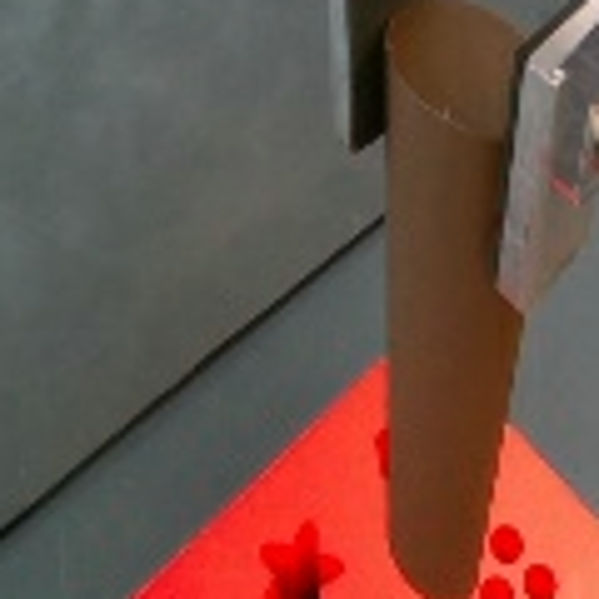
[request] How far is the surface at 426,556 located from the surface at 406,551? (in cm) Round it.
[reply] about 1 cm
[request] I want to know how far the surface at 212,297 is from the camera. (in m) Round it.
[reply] about 0.47 m
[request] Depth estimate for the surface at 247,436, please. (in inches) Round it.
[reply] about 17 in
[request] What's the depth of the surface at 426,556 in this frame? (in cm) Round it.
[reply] about 24 cm
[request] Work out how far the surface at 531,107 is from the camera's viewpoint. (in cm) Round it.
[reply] about 12 cm
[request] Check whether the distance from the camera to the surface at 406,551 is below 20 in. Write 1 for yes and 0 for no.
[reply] 1
